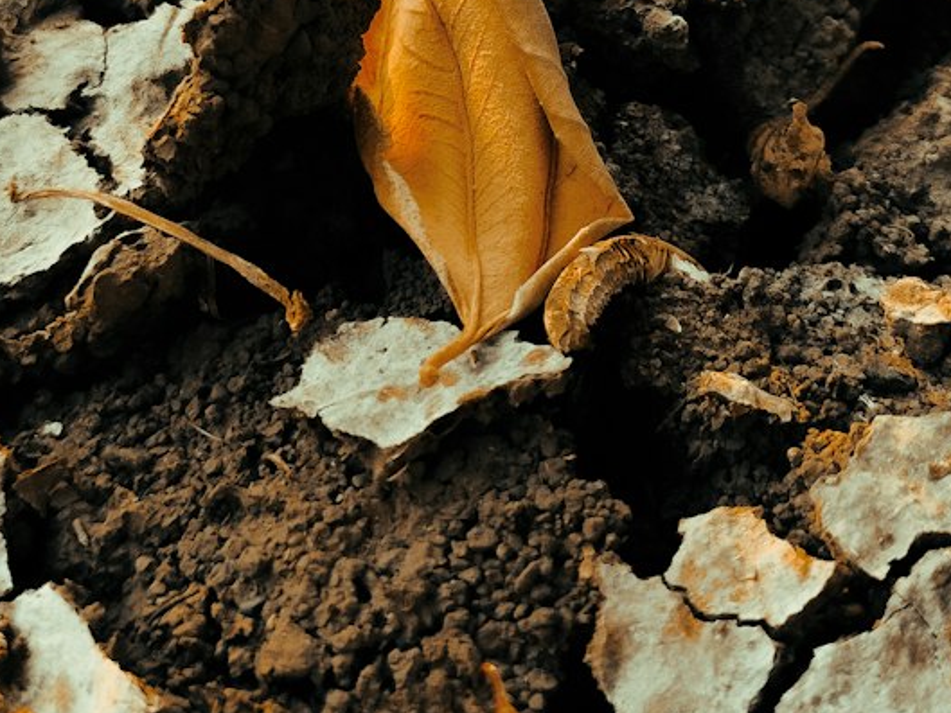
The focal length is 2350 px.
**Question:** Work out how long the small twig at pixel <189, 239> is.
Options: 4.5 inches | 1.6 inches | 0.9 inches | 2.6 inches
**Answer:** 1.6 inches

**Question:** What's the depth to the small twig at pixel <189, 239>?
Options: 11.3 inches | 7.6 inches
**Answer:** 11.3 inches

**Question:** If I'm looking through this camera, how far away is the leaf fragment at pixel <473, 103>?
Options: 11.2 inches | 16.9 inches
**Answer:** 11.2 inches

